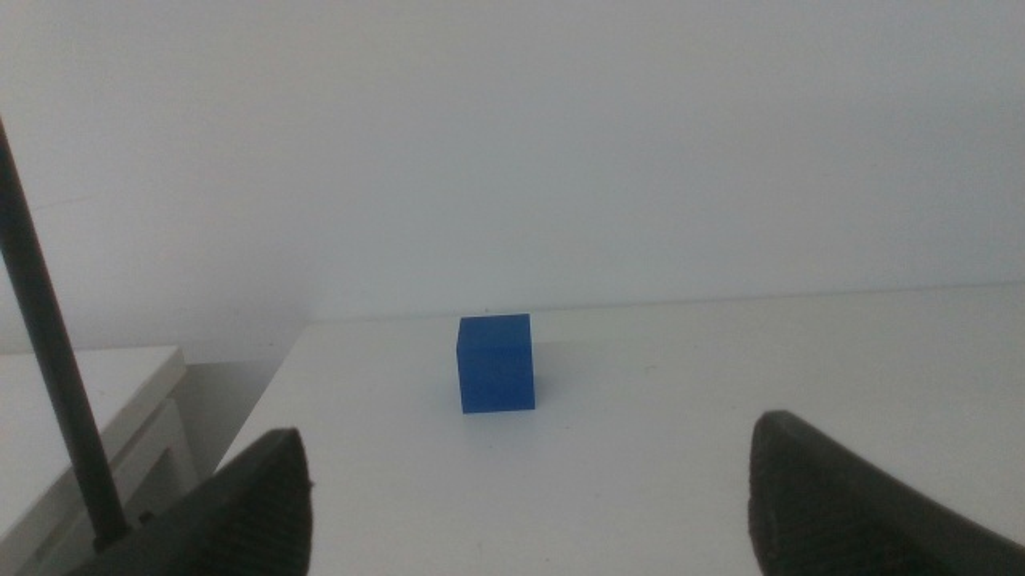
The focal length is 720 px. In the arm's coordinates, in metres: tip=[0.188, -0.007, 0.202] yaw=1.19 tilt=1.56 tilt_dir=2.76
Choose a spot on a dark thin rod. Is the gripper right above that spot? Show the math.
Dark thin rod: at (58, 368)
Going straight down, the gripper lands: below the picture
Gap right in the picture ≈ -0.260 m
Gap up in the picture ≈ 0.262 m
Picture right, in the arm's axes = (cos(yaw), sin(yaw)) = (cos(1.19), sin(1.19)) = (0.372, 0.928)
Picture up, in the arm's axes = (-sin(yaw), cos(yaw)) = (-0.928, 0.372)
Move = gap right × picture right + gap up × picture up = -0.260 × (0.372, 0.928) + 0.262 × (-0.928, 0.372) = (-0.340, -0.144) m
Target = tip + move = (0.188, -0.007) + (-0.340, -0.144) = (-0.152, -0.151) m
Length of the move = √((-0.340)² + (-0.144)²) = 0.369 m
Lined up (within 0.02 m)? 0.369 ≥ 0.02, so no
